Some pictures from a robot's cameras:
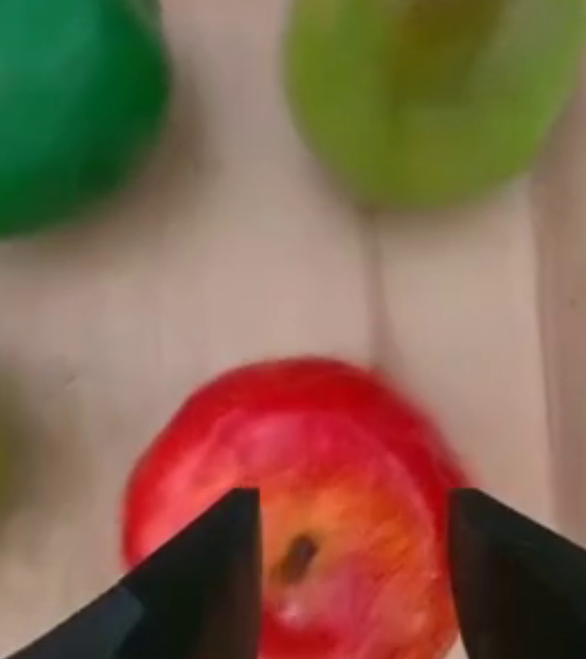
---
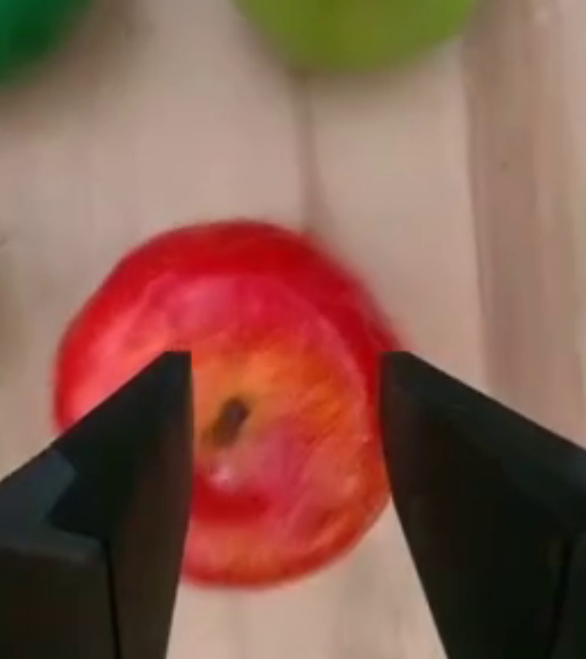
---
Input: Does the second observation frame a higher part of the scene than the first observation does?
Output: no
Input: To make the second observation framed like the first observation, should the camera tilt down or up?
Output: up
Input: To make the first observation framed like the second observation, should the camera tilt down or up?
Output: down
